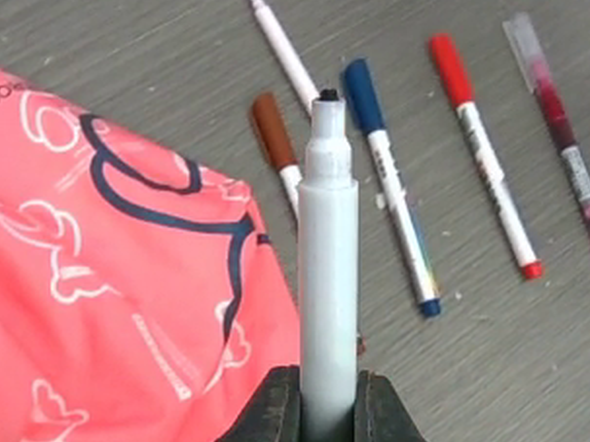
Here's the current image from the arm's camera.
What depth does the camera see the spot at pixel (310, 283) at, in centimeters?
That's 11.8 cm.
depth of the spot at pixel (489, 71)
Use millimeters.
The camera is 430 mm from the spot at pixel (489, 71).
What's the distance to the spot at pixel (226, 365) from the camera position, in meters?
About 0.334 m.
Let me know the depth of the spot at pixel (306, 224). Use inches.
Somewhere near 4.6 in.
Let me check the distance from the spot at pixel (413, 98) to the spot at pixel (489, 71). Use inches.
Looks like 1.9 in.
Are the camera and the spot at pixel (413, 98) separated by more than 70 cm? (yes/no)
no
